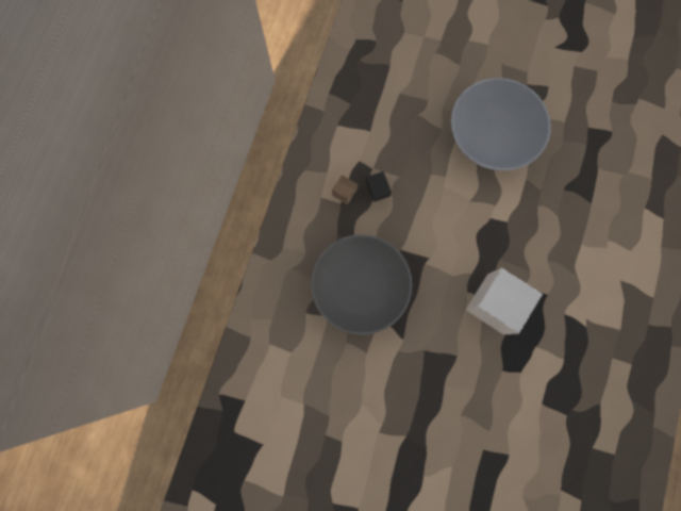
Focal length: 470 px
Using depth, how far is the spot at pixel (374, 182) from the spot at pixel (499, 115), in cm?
22
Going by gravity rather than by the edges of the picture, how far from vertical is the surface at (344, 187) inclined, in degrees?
89
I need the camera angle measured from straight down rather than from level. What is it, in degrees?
11
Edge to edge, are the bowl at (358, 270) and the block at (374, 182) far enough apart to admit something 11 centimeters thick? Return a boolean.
false
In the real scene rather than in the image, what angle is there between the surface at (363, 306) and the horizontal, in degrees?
1
